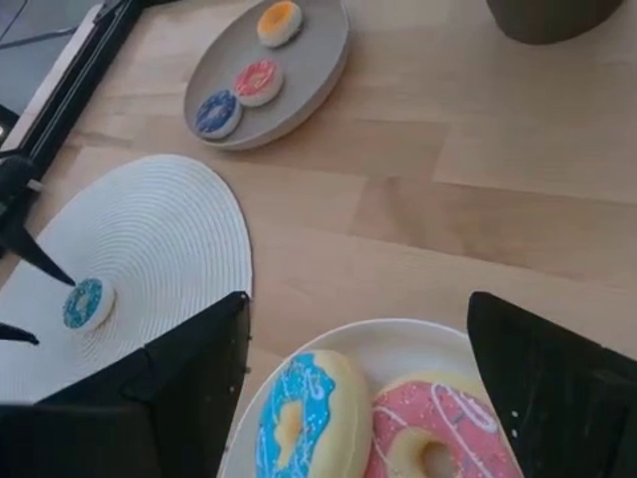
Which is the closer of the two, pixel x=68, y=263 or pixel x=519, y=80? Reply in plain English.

When pixel x=68, y=263 and pixel x=519, y=80 are compared by distance to the camera, the closer is pixel x=519, y=80.

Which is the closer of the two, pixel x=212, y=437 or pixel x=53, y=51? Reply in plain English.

When pixel x=212, y=437 and pixel x=53, y=51 are compared by distance to the camera, the closer is pixel x=212, y=437.

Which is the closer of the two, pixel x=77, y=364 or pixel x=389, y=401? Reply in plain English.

When pixel x=77, y=364 and pixel x=389, y=401 are compared by distance to the camera, the closer is pixel x=389, y=401.

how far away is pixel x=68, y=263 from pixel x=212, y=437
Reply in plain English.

The estimated distance from pixel x=68, y=263 to pixel x=212, y=437 is 0.454 metres.

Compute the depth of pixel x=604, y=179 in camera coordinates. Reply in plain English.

Pixel x=604, y=179 sits 0.232 metres from the camera.

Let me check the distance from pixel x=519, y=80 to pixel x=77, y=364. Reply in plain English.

The Euclidean distance from pixel x=519, y=80 to pixel x=77, y=364 measures 0.424 metres.

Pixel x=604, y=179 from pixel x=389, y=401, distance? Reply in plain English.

Pixel x=389, y=401 lies at a distance from pixel x=604, y=179 of about 0.169 metres.

